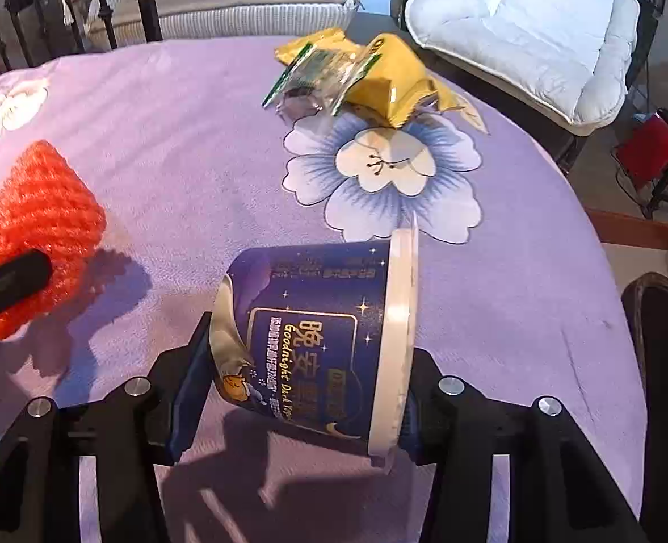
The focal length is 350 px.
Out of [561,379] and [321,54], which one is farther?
[321,54]

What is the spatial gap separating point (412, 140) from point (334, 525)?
232 millimetres

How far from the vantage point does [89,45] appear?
35.57 inches

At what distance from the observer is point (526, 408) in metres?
0.079

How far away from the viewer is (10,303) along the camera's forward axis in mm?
92

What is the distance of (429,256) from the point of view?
0.191m

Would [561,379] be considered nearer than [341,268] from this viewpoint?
No

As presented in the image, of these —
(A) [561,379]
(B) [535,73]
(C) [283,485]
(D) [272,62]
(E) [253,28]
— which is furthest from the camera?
(E) [253,28]

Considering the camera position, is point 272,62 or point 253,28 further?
point 253,28

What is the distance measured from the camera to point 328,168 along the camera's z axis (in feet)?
0.720

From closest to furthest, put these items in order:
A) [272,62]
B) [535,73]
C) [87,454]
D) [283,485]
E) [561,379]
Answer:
[87,454]
[283,485]
[561,379]
[272,62]
[535,73]

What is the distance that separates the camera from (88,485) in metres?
0.102

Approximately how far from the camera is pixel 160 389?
0.075 m

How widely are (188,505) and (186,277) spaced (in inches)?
4.64

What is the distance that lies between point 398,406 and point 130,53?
1.389 ft

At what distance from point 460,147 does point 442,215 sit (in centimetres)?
6.7

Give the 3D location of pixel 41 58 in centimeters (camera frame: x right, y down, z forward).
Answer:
(-81.4, -58.3, 57.9)

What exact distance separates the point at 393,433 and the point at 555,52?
4.889 ft

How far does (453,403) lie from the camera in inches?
3.03

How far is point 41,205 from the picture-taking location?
4.14 inches

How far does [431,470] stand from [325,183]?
172 millimetres

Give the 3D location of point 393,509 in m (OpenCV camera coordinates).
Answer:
(0.027, 0.099, 0.120)

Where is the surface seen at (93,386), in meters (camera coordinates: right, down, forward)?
(-0.114, 0.060, 0.135)
